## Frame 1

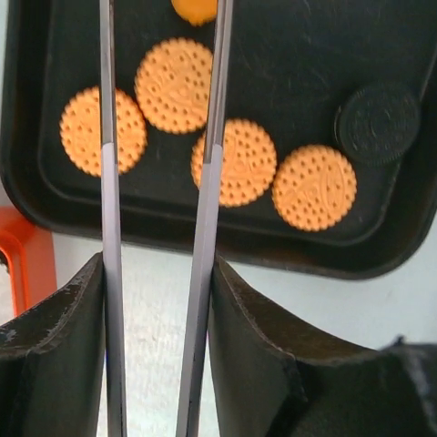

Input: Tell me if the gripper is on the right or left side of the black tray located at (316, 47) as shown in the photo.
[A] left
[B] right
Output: [A] left
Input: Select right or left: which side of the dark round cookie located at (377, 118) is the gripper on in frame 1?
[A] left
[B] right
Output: [A] left
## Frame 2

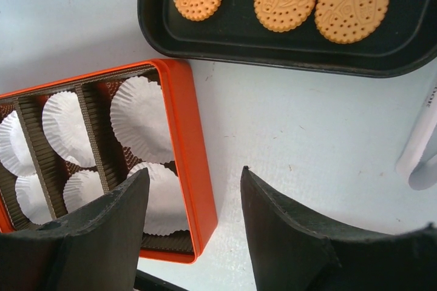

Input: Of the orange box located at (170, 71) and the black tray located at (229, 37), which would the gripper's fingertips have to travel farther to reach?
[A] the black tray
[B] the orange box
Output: [A] the black tray
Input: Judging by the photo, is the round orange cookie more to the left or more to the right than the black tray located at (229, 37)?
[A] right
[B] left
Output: [A] right
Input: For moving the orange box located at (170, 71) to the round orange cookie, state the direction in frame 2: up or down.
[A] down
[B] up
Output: [B] up
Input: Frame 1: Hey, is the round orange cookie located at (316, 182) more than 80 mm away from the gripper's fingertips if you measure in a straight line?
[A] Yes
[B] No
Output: [A] Yes
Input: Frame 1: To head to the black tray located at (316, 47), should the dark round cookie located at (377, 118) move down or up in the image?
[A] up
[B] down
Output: [A] up
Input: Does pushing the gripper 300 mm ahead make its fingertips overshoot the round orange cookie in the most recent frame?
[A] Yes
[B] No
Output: [A] Yes
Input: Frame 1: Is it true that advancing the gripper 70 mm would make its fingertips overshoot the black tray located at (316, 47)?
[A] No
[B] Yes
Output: [A] No
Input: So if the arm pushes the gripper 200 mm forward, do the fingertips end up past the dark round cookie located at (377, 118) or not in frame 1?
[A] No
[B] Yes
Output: [B] Yes
